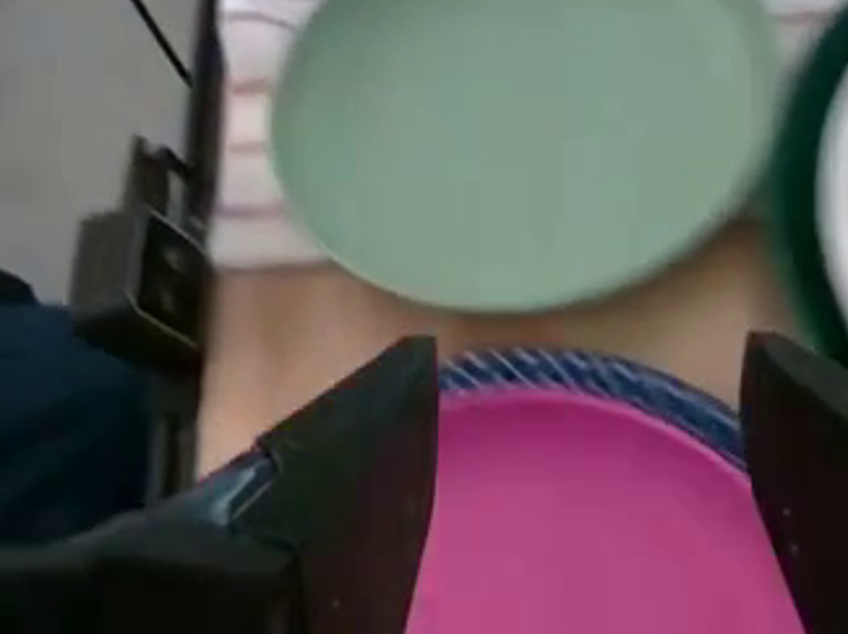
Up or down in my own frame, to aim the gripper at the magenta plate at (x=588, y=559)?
Down.

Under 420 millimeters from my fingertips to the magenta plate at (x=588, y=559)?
Yes.

